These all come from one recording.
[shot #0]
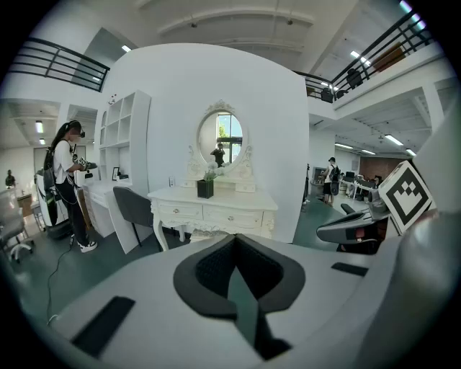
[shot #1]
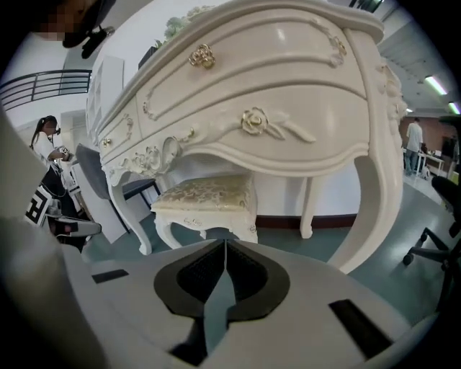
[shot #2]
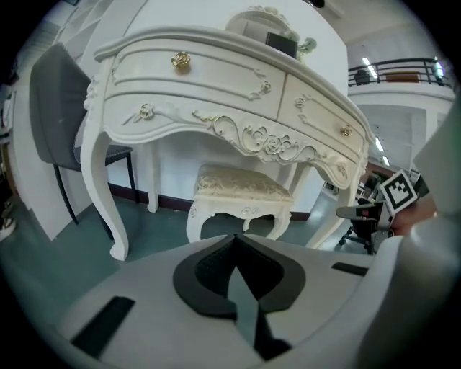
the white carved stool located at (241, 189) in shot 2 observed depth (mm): 312
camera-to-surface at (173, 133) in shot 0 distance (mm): 1057
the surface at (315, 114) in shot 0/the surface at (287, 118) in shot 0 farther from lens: surface at (315, 114) in shot 0
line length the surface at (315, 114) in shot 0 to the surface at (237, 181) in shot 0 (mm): 2917
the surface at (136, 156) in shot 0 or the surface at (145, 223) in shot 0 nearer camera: surface at (145, 223) in shot 0
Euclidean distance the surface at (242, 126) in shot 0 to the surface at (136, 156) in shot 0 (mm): 1241
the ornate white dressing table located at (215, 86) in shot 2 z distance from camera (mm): 158
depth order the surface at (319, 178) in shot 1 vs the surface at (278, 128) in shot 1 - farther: surface at (319, 178) in shot 1
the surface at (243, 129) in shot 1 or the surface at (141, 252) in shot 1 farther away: surface at (141, 252) in shot 1
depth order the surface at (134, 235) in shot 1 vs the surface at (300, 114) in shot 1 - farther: surface at (134, 235) in shot 1
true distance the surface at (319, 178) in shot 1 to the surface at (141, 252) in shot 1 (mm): 1156
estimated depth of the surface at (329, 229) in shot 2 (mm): 379
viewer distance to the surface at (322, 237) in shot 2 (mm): 399
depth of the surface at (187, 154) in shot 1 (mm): 167
